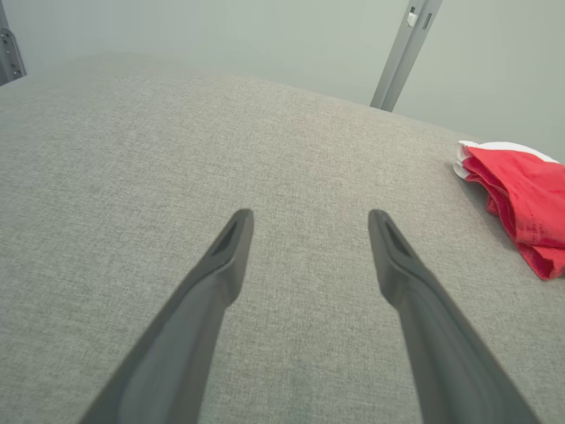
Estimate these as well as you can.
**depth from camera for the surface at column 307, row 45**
67.7 cm.

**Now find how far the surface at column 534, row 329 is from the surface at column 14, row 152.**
41.1 cm.

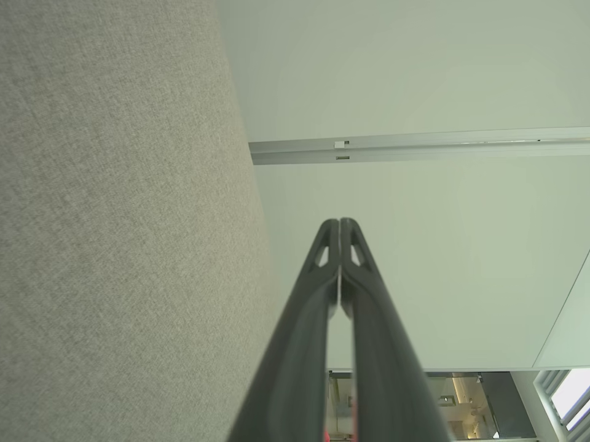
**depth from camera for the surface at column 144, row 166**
21.6 cm.

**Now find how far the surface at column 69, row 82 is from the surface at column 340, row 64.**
57.6 cm.

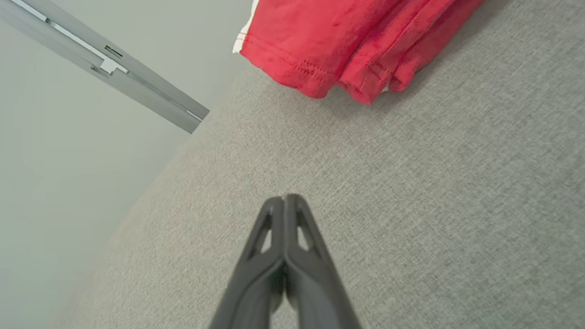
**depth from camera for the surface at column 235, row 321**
6.3 cm.

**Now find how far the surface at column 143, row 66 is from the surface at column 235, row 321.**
75.4 cm.

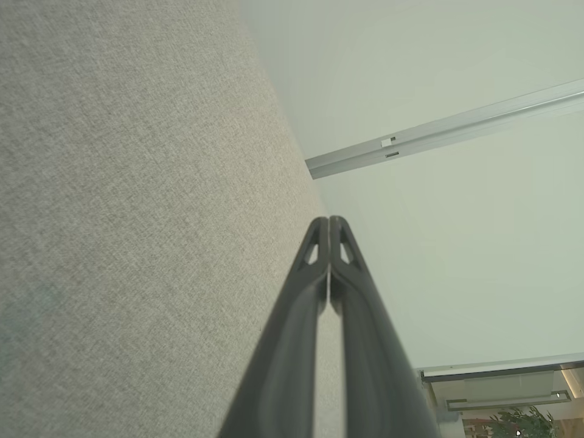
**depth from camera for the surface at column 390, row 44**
60.2 cm.

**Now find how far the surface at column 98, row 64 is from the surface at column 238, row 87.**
15.0 cm.

